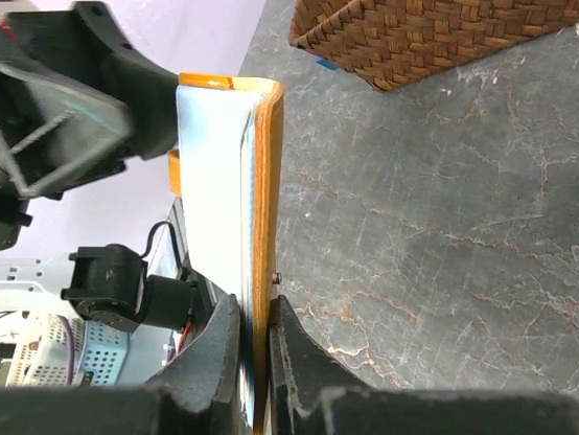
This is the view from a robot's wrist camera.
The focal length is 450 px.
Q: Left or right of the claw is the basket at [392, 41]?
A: From what I can see, right.
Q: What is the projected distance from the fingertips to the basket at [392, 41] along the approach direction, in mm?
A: Close to 173 millimeters.
